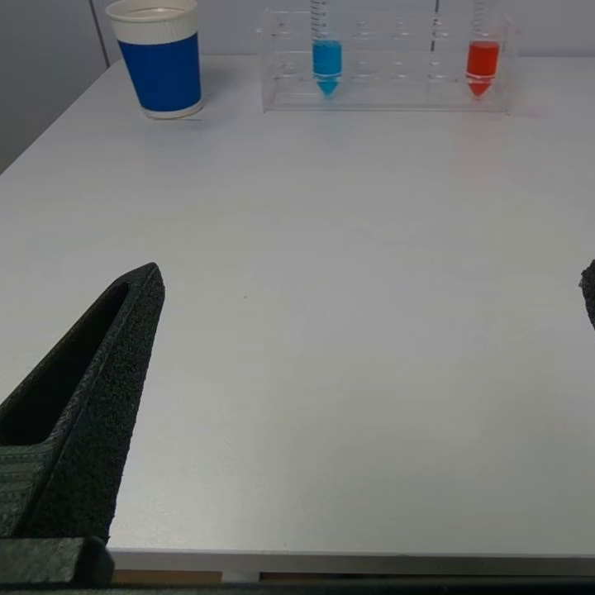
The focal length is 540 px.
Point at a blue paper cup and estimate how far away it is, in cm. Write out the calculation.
Position in the image: (172, 88)
Endpoints: (124, 60), (199, 56)
Apparent size = √((199 − 124)² + (60 − 56)²) = 75 px
True size ≈ 6.4 cm
Distance from the camera = focal length × true size ÷ apparent size = 540 × 6.4 ÷ 75 = 46.1 cm
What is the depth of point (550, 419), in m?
0.251
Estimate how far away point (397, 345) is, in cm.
28.7
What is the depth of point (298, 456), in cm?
23.8
